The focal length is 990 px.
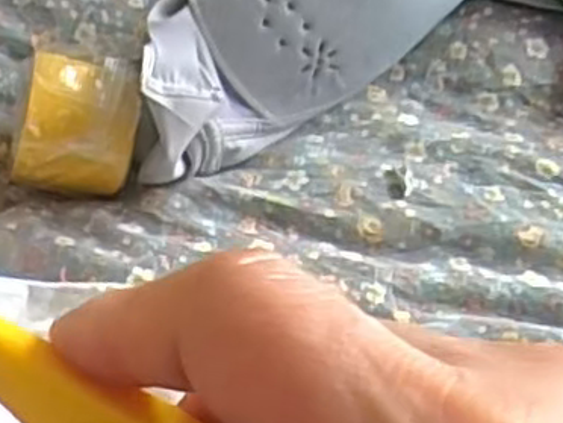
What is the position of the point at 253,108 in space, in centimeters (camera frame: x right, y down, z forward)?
(-1.3, -4.8, 46.6)

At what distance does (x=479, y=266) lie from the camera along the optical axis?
433 millimetres

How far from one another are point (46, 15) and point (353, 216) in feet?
0.667

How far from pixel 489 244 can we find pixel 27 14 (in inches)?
10.49

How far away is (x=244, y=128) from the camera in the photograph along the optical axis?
1.529 ft

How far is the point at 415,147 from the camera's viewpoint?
47.3cm

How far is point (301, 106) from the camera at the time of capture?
1.574 ft

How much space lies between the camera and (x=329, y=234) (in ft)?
1.435

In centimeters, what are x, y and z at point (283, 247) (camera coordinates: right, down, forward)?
(0.1, 1.6, 43.0)

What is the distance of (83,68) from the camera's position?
0.436 metres

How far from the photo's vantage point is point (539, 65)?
510 millimetres

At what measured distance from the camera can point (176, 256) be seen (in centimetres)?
41.9

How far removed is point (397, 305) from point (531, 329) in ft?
0.181

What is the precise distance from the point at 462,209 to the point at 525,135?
63mm

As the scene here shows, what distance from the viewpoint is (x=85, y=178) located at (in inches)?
17.31

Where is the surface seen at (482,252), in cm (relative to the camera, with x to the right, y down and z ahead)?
(8.8, 1.8, 43.5)
